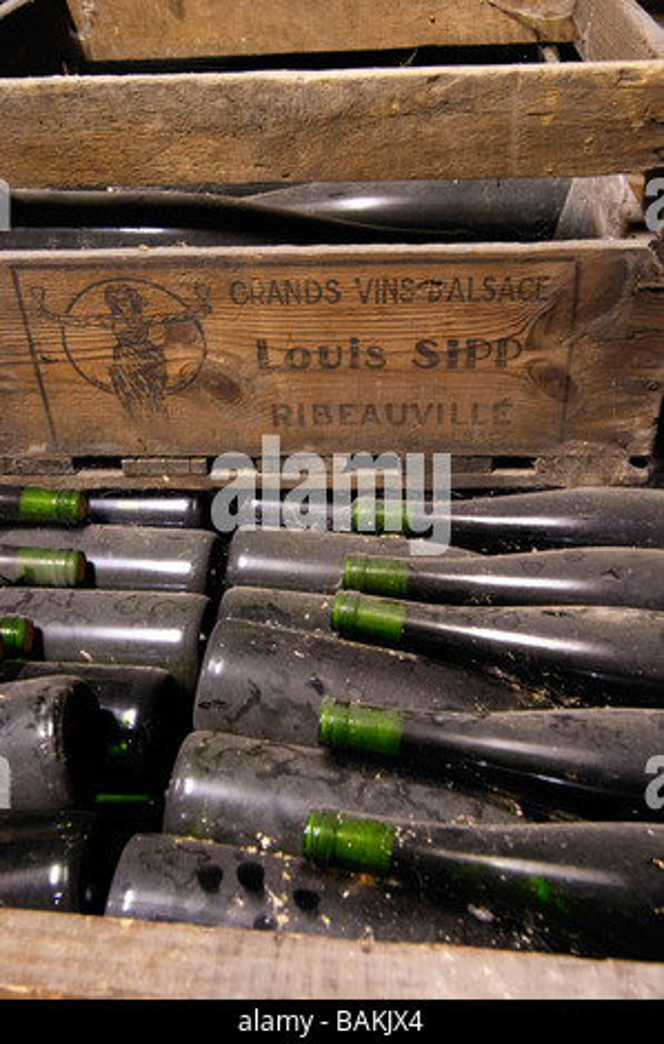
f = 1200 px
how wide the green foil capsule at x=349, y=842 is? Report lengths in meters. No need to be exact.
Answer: 0.03 m
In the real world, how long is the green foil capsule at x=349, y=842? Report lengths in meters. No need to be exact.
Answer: 0.05 m
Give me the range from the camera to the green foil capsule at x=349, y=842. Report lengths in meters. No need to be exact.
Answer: 0.66 m
